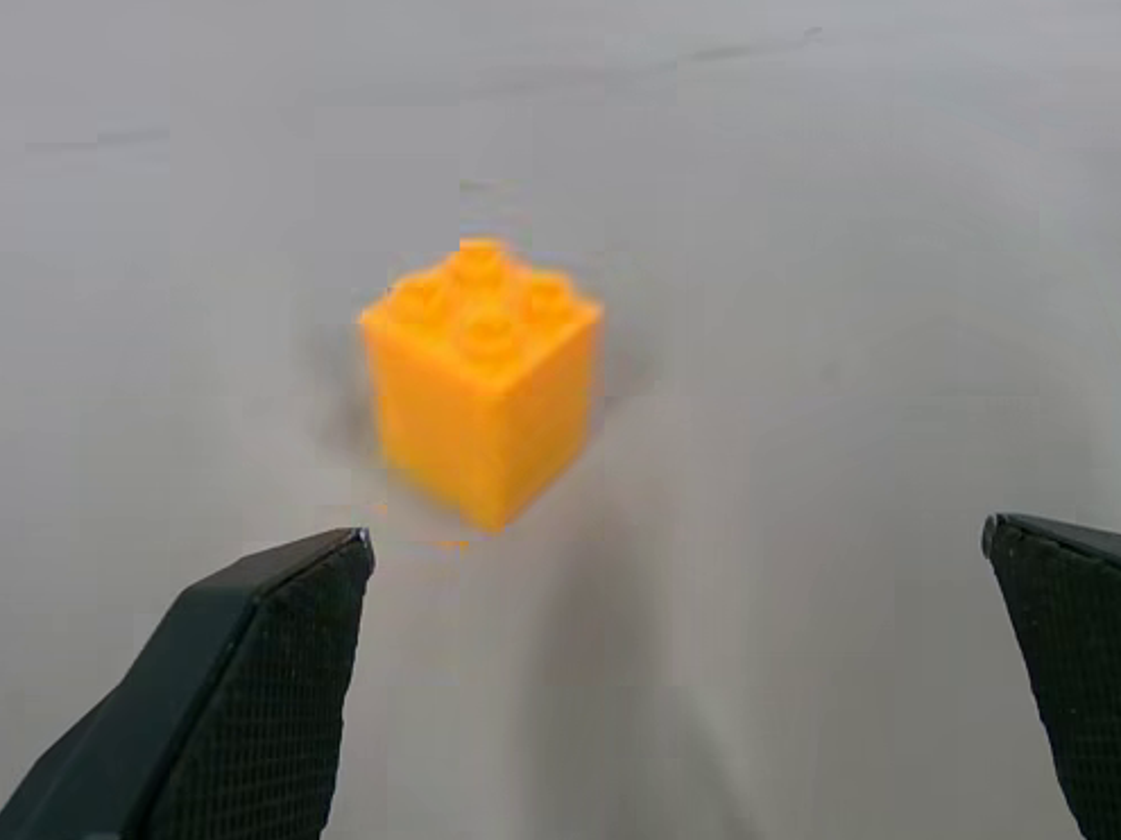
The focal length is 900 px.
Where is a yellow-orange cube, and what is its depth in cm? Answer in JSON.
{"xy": [481, 376], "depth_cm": 15.4}
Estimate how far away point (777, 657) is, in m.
0.165
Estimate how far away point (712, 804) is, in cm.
14.6
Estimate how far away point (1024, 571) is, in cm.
9.4
